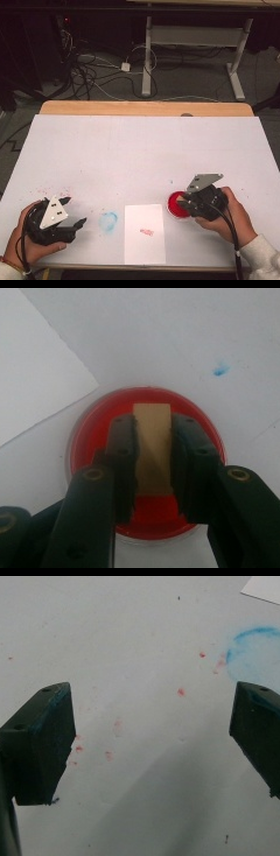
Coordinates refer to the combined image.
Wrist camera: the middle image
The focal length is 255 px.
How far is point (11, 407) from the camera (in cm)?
13.9
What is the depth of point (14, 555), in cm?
5.1
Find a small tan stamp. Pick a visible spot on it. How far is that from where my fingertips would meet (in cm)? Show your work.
Where the fingertips would meet: pixel (151, 442), depth ≈ 11.2 cm
Small tan stamp: pixel (152, 444), depth ≈ 9.7 cm
Ahead = object depth - fingertip depth = 9.7 - 11.2 = -1.5 cm
Right of the fingertips ≈ -0.1 cm
Down from the fingertips ≈ 0.0 cm
Straight-line distance = sqrt(ahead^2 + right^2 + down^2) = sqrt((-1.5)^2 + (-0.1)^2 + 0.0^2) = 1.5 cm
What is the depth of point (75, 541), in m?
0.051
